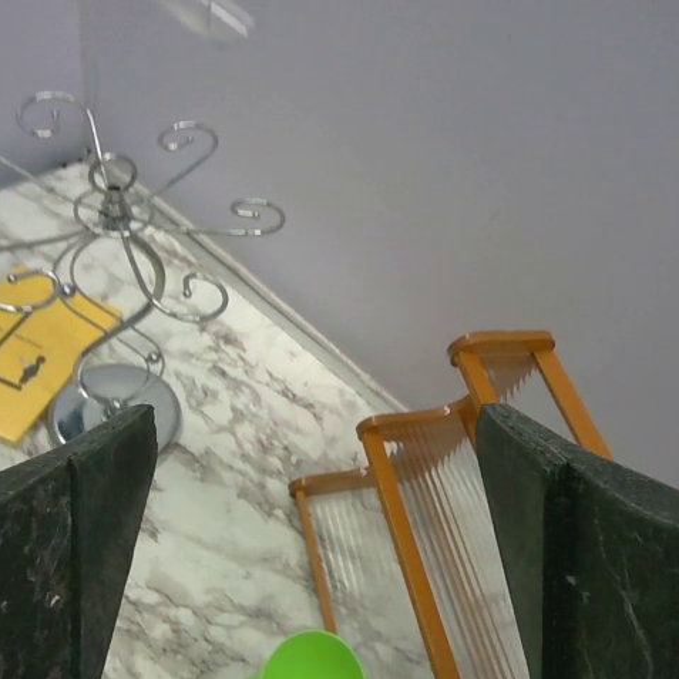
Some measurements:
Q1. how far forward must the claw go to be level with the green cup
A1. 1.1 centimetres

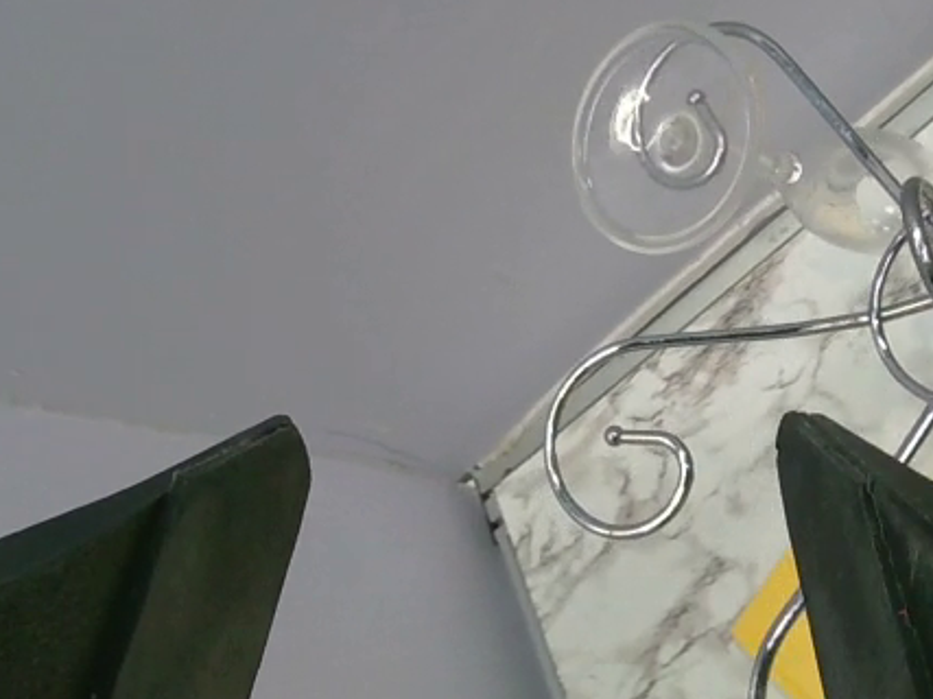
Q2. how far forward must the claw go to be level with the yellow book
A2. 8.4 centimetres

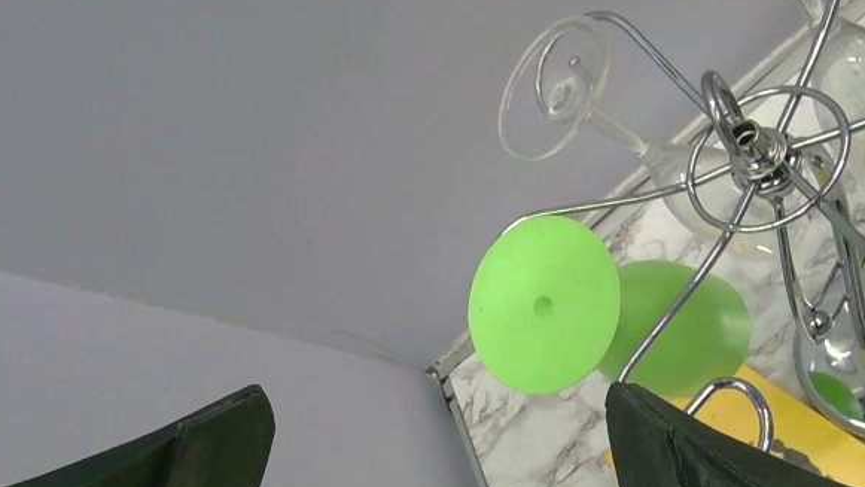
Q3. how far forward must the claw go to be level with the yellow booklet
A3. 13.3 centimetres

